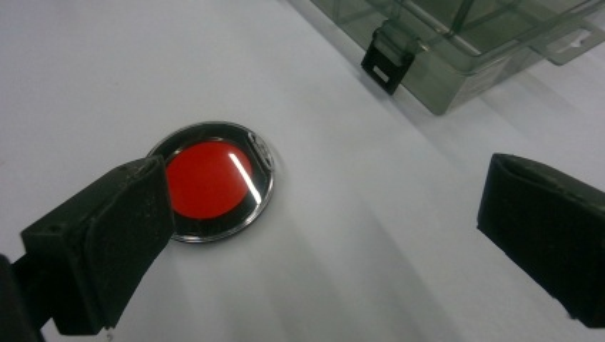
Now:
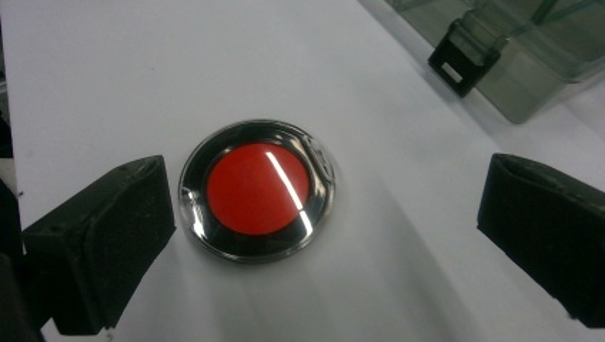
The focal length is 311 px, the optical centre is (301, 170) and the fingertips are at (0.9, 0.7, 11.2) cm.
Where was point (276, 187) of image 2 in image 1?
[224, 178]
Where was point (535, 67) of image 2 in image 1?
[442, 64]
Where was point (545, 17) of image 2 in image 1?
[463, 24]
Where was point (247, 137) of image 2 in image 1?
[198, 137]
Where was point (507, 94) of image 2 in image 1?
[427, 90]
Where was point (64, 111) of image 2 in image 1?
[35, 125]
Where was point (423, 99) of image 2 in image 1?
[357, 98]
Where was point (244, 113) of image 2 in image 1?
[198, 118]
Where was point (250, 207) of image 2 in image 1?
[201, 196]
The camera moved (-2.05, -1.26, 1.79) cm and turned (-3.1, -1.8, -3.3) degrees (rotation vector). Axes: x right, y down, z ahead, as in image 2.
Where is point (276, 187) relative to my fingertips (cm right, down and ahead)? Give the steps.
In image 1: (224, 178)
Lens distortion: small
With the camera's turn undone = (224, 178) rotated by (3.1, 1.8, 3.3) degrees = (234, 157)
Parallax in x = 234 − 276 = -42 px
Pixels from centre = 234 − 301 = -67 px
Depth = (focal length × move right − pixels from centre × move ahead) / parallax = (311 × (-2.05) − (-67) × 1.79) / (-42) = (-637.55 − (-119.93)) / (-42) = -517.62 / (-42) = 12.3 cm
Right of the camera = (x − centre x) × depth / focal length = (276 − 301) × 12.3 / 311 = -1.0 cm
Down from the camera = (y − centre y) × depth / focal length = (187 − 170) × 12.3 / 311 = 0.7 cm
Offset = (right, down, depth) − fingertips = (-1.0, 0.7, 12.3) − (0.9, 0.7, 11.2) = (-1.9, 0.0, 1.1) cm
If I closed now, would that point be between the fingertips? maybe
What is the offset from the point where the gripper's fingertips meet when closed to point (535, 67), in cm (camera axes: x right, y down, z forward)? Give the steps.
In image 1: (442, 64)
Lens distortion: small
With the camera's turn undone = (442, 64) rotated by (3.1, 1.8, 3.3) degrees = (464, 52)
Parallax in x = 464 − 535 = -71 px
Pixels from centre = 464 − 301 = 163 px
Depth = (focal length × move right − pixels from centre × move ahead) / parallax = (311 × (-2.05) − 163 × 1.79) / (-71) = (-637.55 − 291.77) / (-71) = -929.32 / (-71) = 13.1 cm
Right of the camera ≈ 10.0 cm
Down from the camera ≈ -4.4 cm
Offset = (right, down, depth) − fingertips = (10.0, -4.4, 13.1) − (0.9, 0.7, 11.2) = (9.1, -5.1, 1.9) cm
If I closed now, would that point be between the fingertips? no
